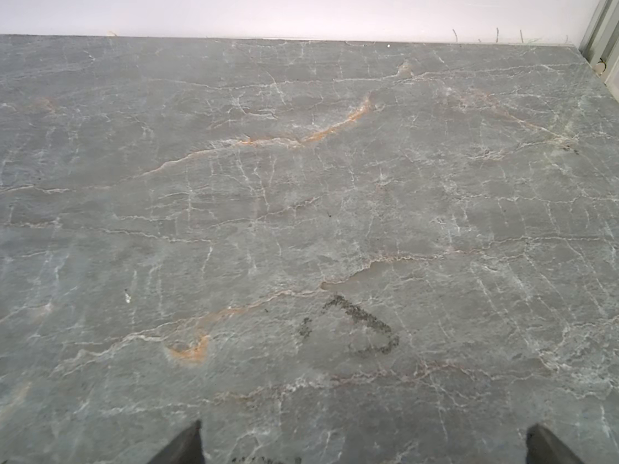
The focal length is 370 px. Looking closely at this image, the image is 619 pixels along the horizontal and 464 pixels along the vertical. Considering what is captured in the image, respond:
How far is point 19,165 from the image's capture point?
0.931 feet

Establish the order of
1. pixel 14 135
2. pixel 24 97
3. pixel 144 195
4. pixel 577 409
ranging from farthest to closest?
pixel 24 97 → pixel 14 135 → pixel 144 195 → pixel 577 409

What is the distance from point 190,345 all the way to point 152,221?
3.37 inches

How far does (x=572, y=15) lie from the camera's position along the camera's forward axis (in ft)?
1.196

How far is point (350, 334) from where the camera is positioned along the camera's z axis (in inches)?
7.17

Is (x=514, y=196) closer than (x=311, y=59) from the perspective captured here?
Yes

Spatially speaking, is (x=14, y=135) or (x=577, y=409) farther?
(x=14, y=135)

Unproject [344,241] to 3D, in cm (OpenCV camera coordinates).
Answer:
(2.2, 0.5, 21.8)

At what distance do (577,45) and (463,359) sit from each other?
1.319 ft

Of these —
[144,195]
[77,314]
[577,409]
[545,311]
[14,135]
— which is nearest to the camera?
[577,409]

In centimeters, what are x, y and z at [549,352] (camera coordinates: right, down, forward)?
(11.8, 5.5, 16.5)

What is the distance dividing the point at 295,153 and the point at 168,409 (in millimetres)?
168

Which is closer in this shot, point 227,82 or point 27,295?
point 27,295

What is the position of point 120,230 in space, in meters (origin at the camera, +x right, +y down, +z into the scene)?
(-0.109, -0.001, 0.239)

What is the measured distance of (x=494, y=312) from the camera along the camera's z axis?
0.594 feet

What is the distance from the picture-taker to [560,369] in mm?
160

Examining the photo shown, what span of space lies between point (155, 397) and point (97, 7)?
0.390 metres

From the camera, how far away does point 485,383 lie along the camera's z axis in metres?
0.160

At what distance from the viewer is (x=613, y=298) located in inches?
7.02

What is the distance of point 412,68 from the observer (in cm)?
33.4

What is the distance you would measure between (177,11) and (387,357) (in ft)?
1.278

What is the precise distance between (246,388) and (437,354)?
0.090 m

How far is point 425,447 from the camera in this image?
0.486 feet
